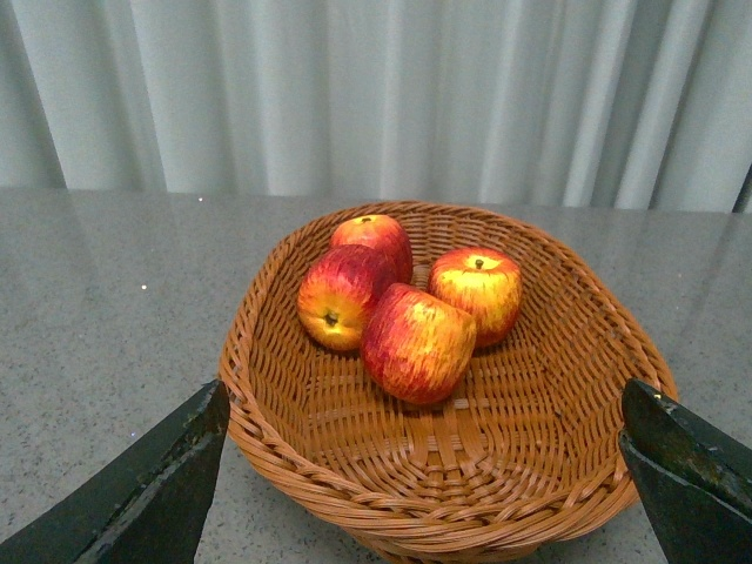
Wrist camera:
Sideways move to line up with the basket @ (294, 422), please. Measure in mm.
54 left
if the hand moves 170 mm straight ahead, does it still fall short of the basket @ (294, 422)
no
